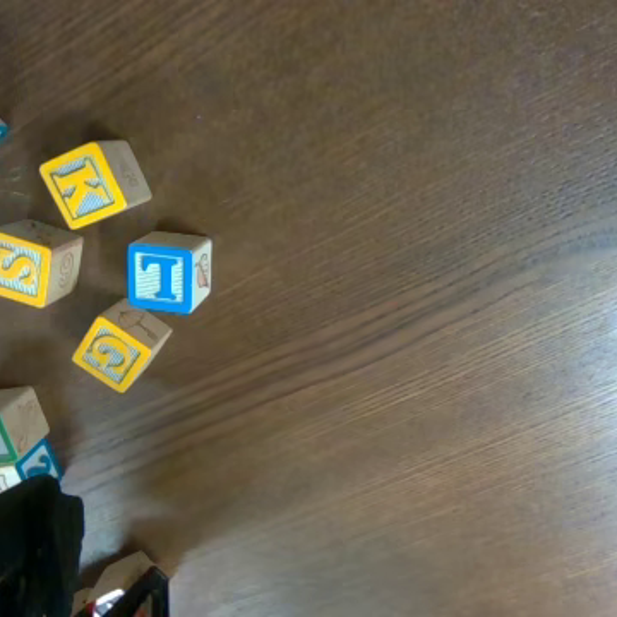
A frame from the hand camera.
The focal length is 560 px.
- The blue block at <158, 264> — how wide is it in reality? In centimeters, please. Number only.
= 3.1
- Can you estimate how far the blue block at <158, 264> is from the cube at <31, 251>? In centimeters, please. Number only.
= 5.9
